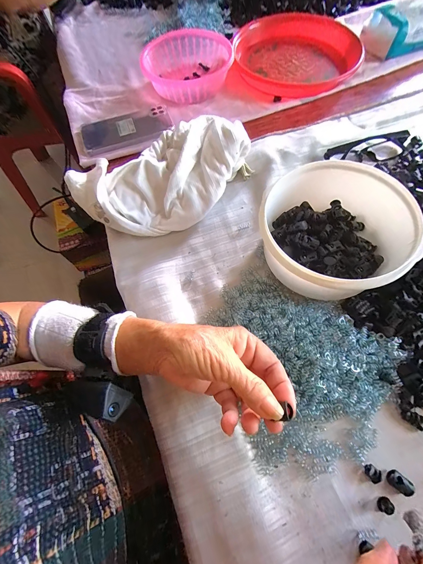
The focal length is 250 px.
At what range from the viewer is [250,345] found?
0.227 meters

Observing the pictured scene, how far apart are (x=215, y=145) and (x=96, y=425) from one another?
39.2 centimetres

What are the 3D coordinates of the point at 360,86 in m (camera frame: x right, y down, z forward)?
(0.288, -0.376, 0.475)

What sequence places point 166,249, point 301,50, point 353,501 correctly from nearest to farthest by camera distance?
point 353,501 < point 166,249 < point 301,50

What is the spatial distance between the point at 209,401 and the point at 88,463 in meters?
0.135

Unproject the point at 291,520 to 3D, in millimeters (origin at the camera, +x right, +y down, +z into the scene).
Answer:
(75, 224, 231)

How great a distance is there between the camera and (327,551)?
0.223 meters

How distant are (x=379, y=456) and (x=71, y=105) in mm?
735

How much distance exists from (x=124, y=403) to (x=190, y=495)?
11.3cm

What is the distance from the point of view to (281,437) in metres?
0.254

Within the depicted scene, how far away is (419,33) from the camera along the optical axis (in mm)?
464

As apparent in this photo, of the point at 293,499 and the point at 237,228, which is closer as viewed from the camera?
the point at 293,499

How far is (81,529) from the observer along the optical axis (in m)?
0.213

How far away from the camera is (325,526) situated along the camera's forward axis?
23.0 cm

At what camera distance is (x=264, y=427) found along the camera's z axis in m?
0.259

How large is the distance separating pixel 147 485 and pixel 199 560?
0.106 meters

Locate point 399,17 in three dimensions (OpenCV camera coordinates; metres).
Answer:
(0.335, -0.472, 0.440)

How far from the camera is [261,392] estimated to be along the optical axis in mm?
192

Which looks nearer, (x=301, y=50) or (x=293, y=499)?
(x=293, y=499)

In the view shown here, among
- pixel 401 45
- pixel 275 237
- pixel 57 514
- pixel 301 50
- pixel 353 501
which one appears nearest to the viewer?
pixel 57 514

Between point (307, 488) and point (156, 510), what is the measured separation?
193mm

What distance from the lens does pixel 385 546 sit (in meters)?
0.198

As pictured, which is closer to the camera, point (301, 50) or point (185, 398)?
point (185, 398)
